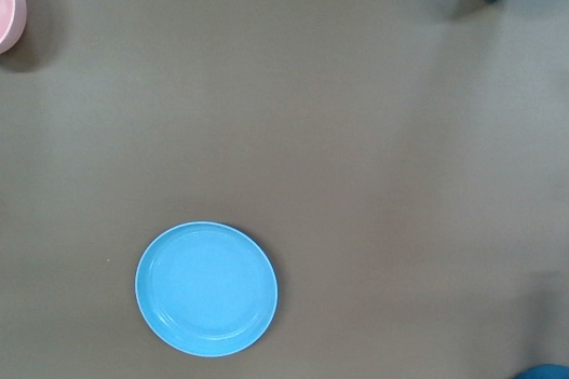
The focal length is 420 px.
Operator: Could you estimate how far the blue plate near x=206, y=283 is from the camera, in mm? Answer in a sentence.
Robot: Looking through the camera, the blue plate near x=206, y=283 is about 599 millimeters away.
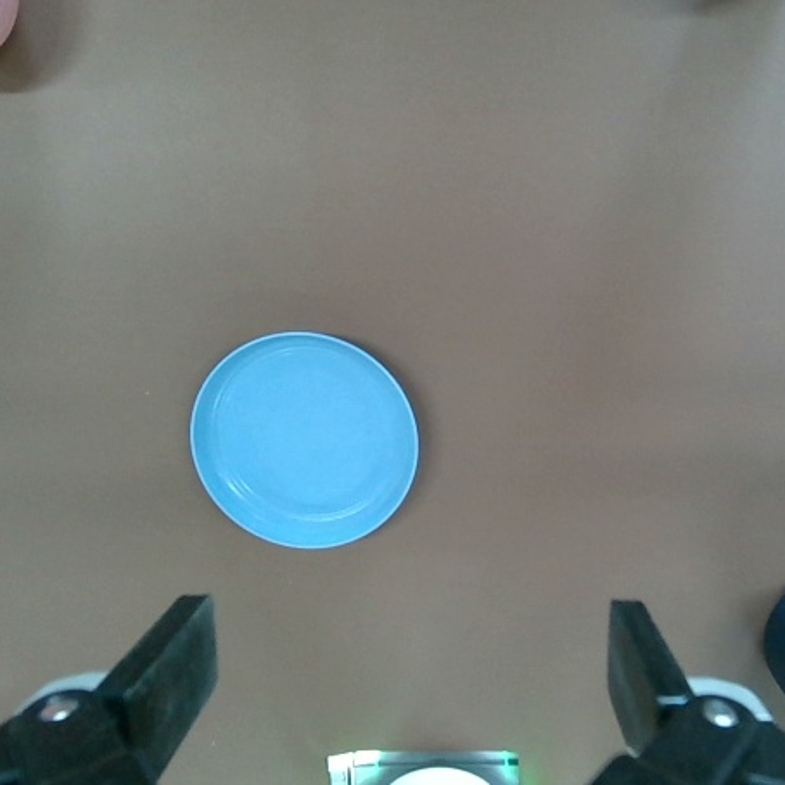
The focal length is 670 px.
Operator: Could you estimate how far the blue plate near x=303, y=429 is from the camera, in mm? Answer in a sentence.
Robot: Looking through the camera, the blue plate near x=303, y=429 is about 599 millimeters away.
